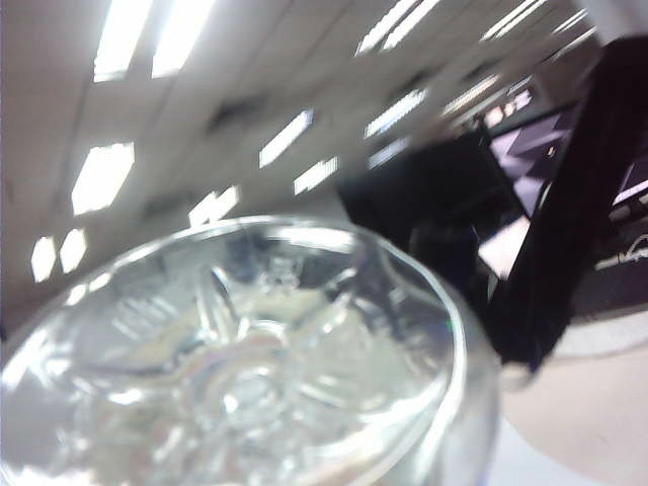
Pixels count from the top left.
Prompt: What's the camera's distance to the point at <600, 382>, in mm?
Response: 725 mm

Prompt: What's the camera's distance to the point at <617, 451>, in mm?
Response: 558 mm

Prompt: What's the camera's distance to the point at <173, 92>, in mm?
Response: 3082 mm

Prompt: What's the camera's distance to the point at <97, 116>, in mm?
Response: 2929 mm

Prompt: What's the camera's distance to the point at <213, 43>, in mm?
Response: 2777 mm

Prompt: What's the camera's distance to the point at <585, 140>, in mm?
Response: 352 mm

